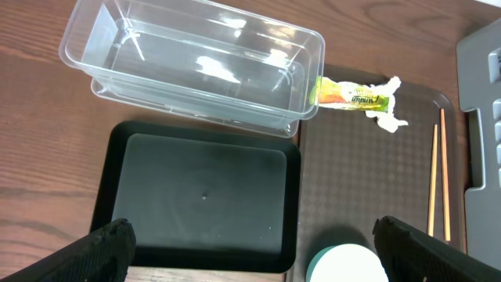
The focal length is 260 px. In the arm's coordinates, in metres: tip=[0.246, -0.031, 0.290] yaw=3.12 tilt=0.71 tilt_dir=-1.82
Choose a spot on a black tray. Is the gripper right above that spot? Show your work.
Black tray: at (200, 185)
Going straight down, the gripper lands at: (213, 208)
Error right in the picture ≈ -0.020 m
Error up in the picture ≈ 0.035 m
Picture right, in the arm's axes = (cos(yaw), sin(yaw)) = (cos(3.12), sin(3.12)) = (-1.000, 0.022)
Picture up, in the arm's axes = (-sin(yaw), cos(yaw)) = (-0.022, -1.000)
Move = error right × picture right + error up × picture up = -0.020 × (-1.000, 0.022) + 0.035 × (-0.022, -1.000) = (0.019, -0.035) m
Target = tip + move = (0.246, -0.031) + (0.019, -0.035) = (0.265, -0.066) m
Length of the move = √(0.019² + (-0.035)²) = 0.040 m
Lined up (within 0.02 m)? 0.040 ≥ 0.02, so no
